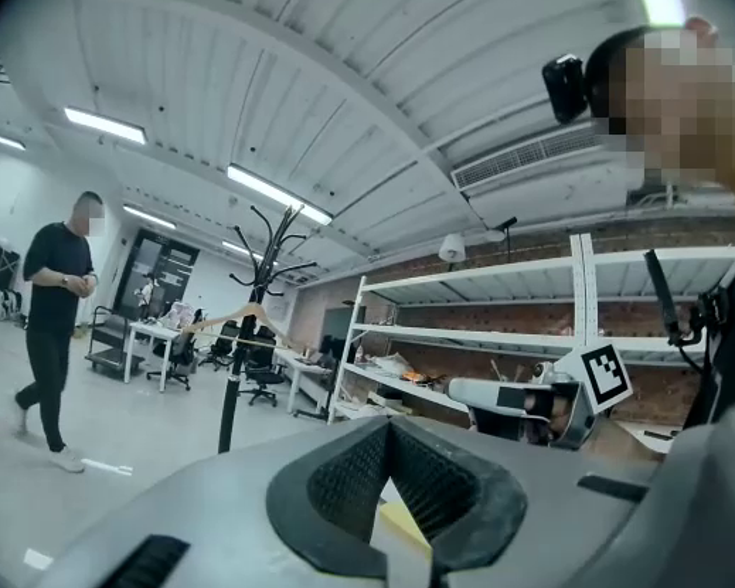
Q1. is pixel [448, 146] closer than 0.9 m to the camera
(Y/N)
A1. N

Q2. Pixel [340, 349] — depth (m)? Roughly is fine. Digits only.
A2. 2.7

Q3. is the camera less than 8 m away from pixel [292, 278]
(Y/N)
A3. Y

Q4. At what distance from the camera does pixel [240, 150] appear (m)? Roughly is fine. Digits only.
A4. 2.0

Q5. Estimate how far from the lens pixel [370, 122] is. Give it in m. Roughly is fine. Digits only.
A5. 1.5

